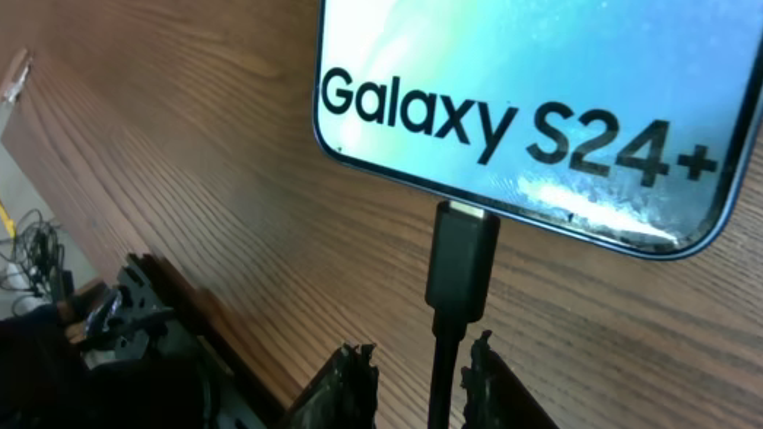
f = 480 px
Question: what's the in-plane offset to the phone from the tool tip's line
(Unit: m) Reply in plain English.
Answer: Translate 0.017 m to the right and 0.060 m up.

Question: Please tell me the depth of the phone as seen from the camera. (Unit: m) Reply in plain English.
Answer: 0.066 m.

